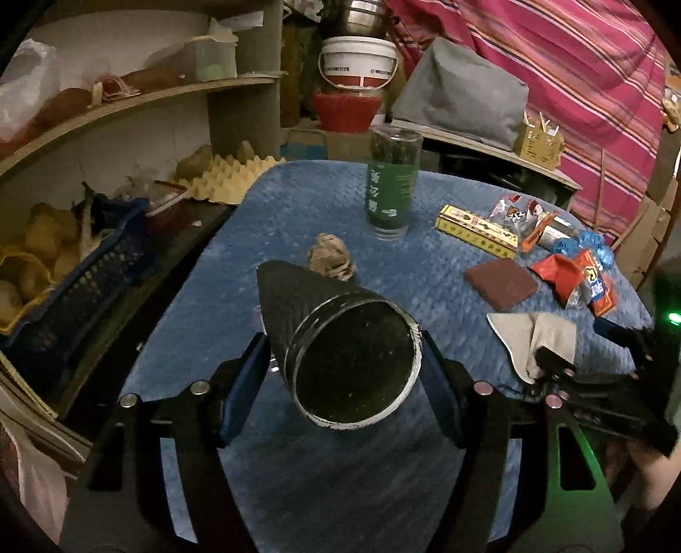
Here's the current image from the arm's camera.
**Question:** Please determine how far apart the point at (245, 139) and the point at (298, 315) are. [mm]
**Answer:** 826mm

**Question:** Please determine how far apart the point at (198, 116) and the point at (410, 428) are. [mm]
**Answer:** 940mm

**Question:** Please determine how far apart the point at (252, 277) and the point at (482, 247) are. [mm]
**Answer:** 288mm

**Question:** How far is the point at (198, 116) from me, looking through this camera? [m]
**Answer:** 0.656m

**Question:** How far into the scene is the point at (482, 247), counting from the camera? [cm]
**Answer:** 31.6cm

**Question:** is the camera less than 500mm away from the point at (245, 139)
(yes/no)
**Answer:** No

